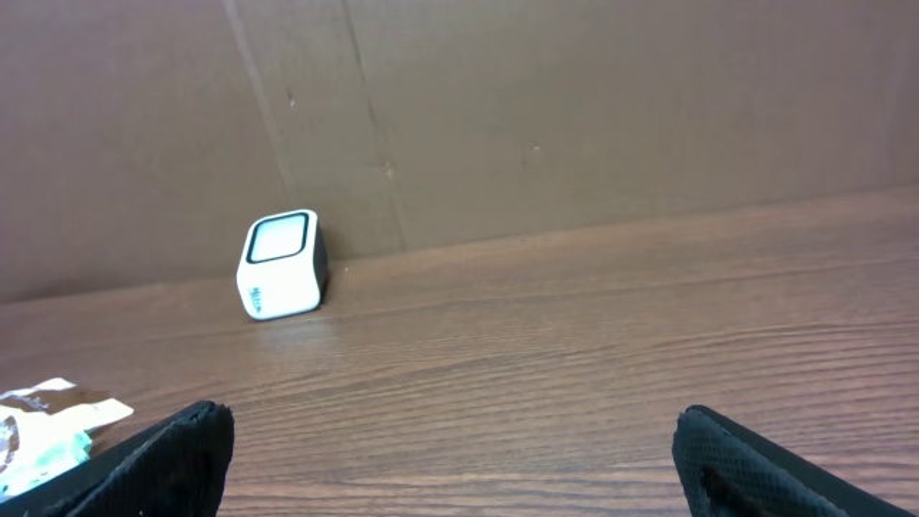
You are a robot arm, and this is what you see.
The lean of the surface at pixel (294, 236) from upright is 71 deg.
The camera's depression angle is 25 deg.
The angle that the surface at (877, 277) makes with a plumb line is 90 deg.
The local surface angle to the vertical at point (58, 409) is 62 deg.
